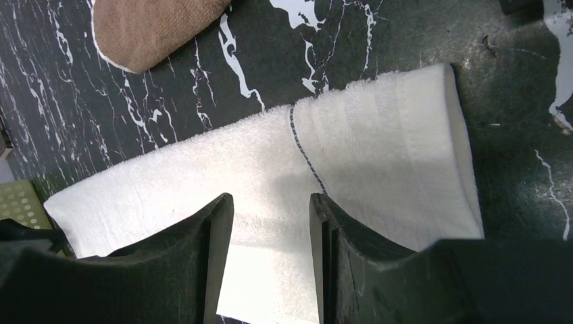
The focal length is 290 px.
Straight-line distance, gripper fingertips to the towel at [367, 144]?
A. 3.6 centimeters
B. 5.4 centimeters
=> B
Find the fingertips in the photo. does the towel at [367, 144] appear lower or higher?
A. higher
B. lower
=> A
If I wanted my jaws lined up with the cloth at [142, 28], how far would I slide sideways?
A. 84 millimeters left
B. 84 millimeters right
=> A
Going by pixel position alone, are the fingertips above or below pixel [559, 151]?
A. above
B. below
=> B
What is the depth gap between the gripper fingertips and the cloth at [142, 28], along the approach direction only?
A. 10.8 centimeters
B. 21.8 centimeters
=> A
